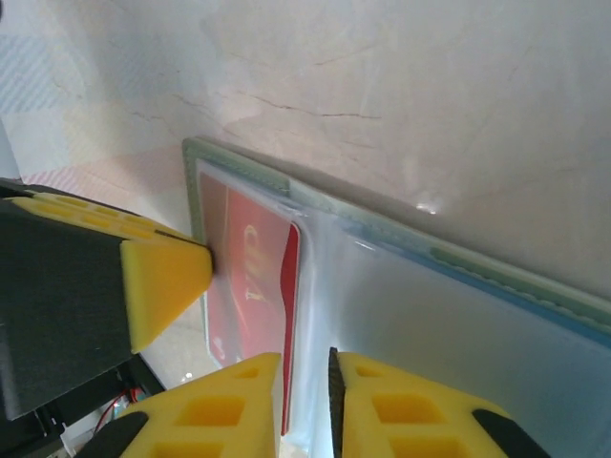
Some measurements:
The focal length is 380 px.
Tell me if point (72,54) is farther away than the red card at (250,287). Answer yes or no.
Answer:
Yes
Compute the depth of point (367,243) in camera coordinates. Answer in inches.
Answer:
About 4 in
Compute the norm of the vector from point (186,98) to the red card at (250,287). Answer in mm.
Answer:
About 70 mm
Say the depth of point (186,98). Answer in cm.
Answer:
About 13 cm
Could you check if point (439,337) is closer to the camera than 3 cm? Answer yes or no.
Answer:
No
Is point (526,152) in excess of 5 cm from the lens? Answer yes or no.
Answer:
Yes
